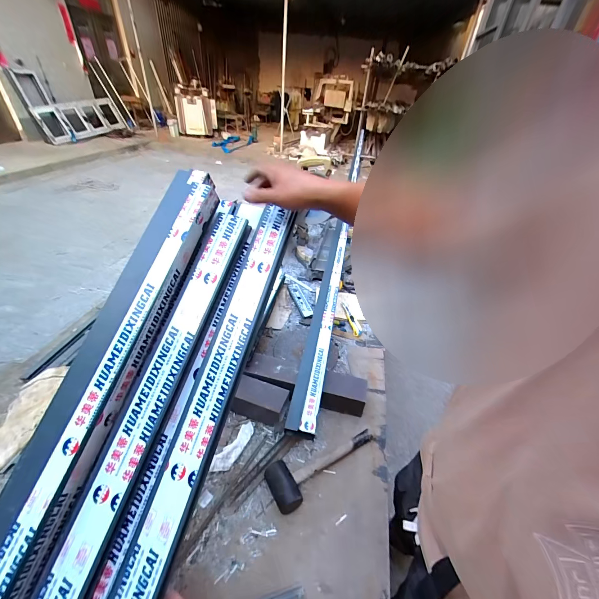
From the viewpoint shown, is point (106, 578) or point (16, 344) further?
point (16, 344)

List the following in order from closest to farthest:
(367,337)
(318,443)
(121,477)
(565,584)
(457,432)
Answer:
(565,584) < (457,432) < (121,477) < (318,443) < (367,337)

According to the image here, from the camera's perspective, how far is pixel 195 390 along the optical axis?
45.7 centimetres

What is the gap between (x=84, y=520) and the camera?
0.39 m

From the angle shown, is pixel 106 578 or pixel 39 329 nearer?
pixel 106 578

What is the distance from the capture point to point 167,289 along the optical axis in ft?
1.55

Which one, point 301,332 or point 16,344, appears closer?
point 301,332

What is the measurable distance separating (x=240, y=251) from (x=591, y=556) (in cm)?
53.1

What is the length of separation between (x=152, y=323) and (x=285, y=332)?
2.260ft

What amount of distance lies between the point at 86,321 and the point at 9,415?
0.39m

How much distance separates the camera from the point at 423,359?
1.79 meters

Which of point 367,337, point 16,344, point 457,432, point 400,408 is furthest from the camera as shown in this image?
point 16,344

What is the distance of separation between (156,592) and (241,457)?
359 millimetres

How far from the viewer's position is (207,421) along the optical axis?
0.44 meters

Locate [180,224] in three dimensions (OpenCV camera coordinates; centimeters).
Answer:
(-20.9, -13.2, 48.8)

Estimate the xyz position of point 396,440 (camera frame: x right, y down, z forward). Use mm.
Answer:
(508, 737, 1452)

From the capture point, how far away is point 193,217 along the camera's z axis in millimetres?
493

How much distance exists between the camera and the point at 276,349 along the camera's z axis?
1.02m

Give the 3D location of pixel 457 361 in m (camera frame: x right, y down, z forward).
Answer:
(0.994, 0.392, 1.748)

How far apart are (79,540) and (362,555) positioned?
519 millimetres

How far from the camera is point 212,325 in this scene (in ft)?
1.62

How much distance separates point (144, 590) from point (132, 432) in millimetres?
203

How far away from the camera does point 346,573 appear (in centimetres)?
55.8
